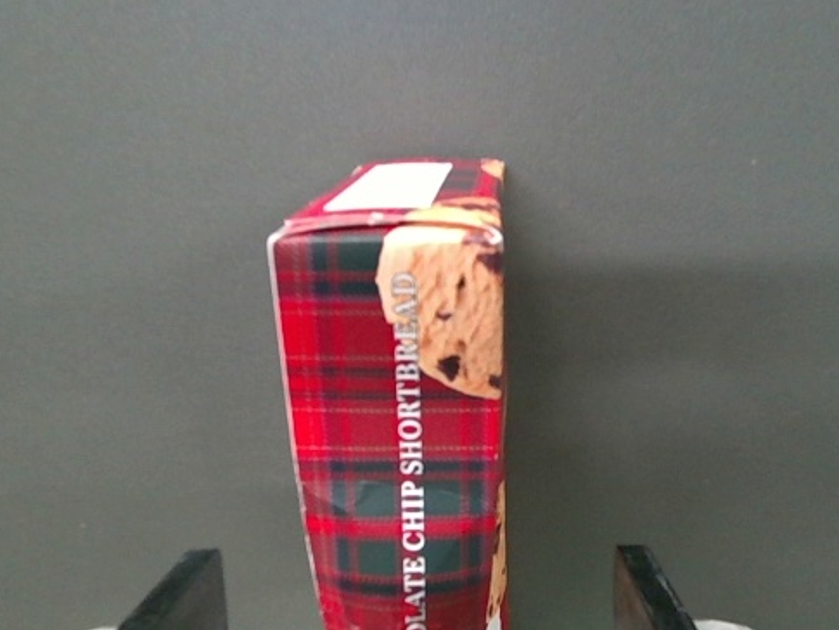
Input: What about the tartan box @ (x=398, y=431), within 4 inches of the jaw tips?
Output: yep
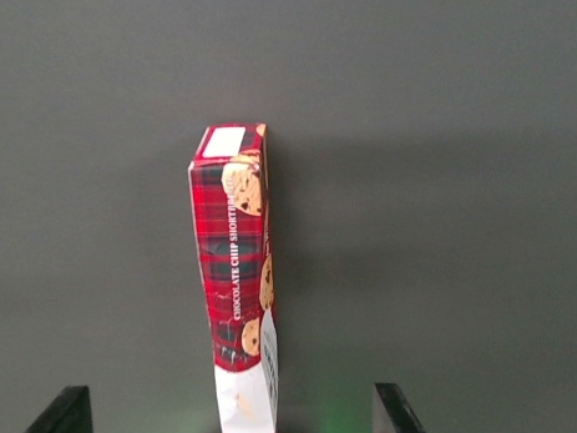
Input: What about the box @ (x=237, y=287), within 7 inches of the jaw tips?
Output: yep
